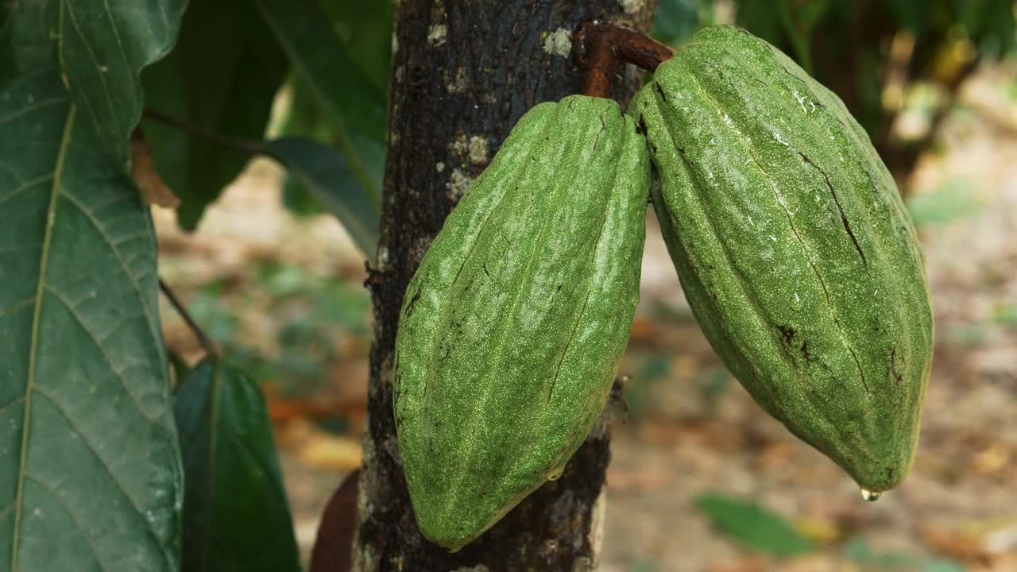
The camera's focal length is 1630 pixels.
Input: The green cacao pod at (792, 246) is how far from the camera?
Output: 56.0 cm
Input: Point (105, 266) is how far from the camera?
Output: 67.3 cm
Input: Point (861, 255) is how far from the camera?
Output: 56.3 cm
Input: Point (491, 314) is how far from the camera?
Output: 55.1 cm
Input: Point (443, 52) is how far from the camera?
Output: 60.6 cm
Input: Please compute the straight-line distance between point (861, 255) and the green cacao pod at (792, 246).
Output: 2.5 cm
